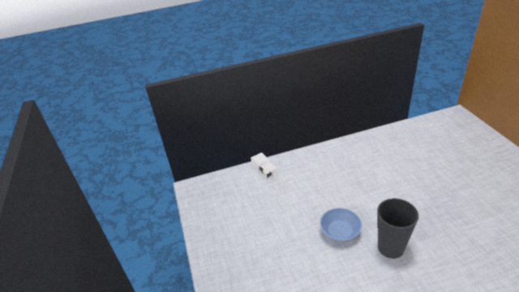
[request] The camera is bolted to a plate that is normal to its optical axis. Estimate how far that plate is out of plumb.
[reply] ~39°
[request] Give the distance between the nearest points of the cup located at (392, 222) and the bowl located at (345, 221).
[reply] ~0.03 metres
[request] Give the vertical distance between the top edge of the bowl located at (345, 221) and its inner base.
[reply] ~0.02 metres
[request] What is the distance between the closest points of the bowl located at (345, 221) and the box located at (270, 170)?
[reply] ~0.17 metres
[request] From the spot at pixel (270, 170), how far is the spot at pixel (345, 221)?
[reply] ~0.21 metres
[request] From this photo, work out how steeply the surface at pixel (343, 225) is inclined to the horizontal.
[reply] ~1°
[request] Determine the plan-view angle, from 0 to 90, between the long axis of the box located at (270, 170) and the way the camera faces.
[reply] ~26°
